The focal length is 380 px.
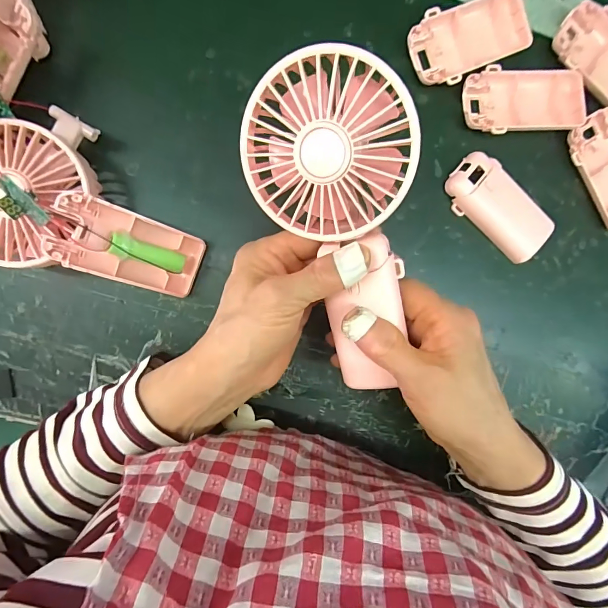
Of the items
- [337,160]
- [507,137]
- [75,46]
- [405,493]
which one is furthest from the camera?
[507,137]

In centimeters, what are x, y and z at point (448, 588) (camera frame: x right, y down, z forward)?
(5.9, 11.7, 15.5)

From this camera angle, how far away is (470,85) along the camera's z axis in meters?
0.29

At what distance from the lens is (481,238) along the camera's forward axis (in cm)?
31.6

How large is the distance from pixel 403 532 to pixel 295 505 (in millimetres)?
54

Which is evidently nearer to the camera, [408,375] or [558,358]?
[408,375]

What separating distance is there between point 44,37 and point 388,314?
29.9cm

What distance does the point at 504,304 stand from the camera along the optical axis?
324 mm

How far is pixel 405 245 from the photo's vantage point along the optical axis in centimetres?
31.2

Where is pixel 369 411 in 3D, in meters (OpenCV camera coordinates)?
(0.055, 0.090, 0.316)

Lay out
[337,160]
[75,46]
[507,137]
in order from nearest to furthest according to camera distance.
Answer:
[337,160], [75,46], [507,137]

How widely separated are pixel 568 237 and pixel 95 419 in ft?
1.28

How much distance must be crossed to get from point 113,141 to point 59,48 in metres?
0.07

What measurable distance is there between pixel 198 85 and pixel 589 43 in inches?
12.44

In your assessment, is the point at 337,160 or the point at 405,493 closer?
the point at 337,160

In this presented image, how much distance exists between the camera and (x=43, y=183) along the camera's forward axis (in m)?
0.24

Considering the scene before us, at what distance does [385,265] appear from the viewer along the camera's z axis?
0.21 meters

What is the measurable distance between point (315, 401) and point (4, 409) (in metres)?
0.23

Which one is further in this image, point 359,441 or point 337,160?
point 359,441

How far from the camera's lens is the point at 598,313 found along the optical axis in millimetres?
338

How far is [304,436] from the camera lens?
255mm

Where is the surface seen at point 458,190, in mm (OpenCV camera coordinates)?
(123, -90, 301)

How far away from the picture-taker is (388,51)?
0.960 feet
